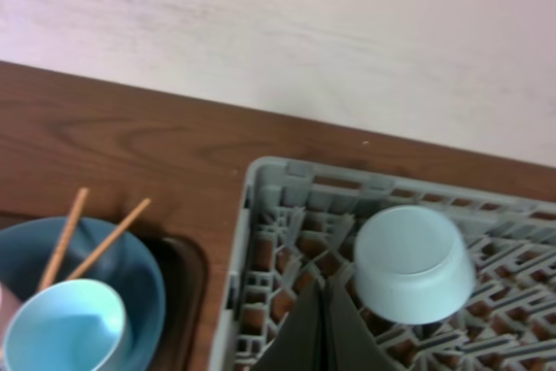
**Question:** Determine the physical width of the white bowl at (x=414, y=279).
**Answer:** 114mm

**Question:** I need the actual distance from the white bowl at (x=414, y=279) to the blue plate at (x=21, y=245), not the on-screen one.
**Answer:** 382mm

